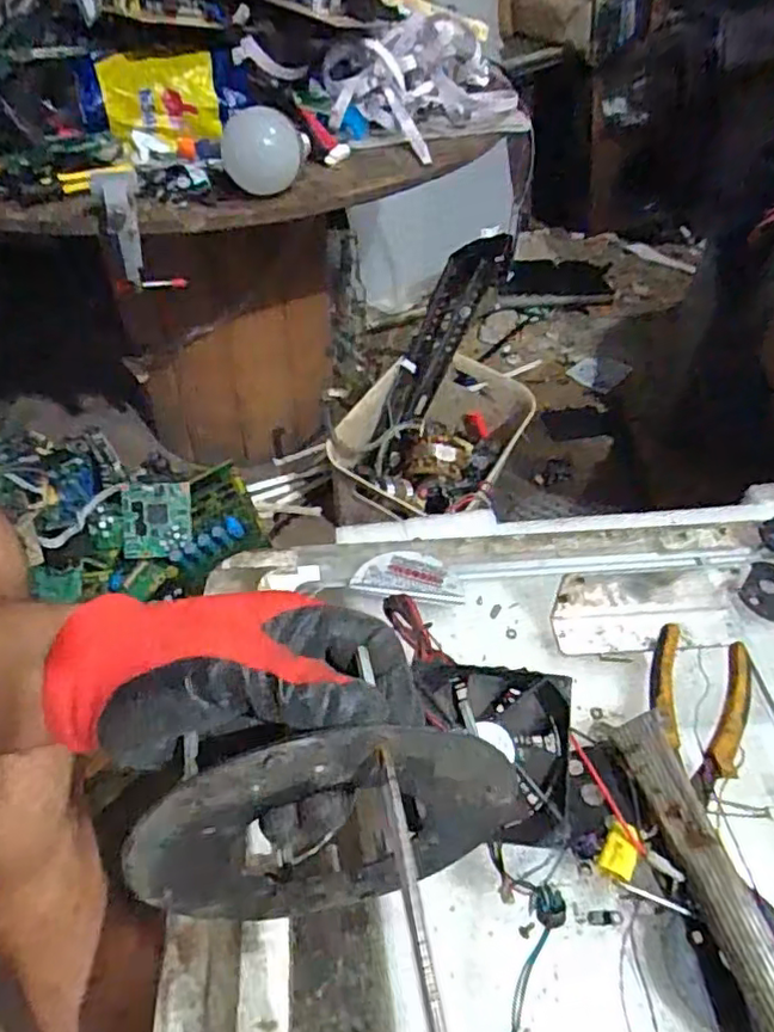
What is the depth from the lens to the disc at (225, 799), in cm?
31.7
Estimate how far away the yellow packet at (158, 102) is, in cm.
62.9
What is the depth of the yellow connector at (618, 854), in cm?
38.1
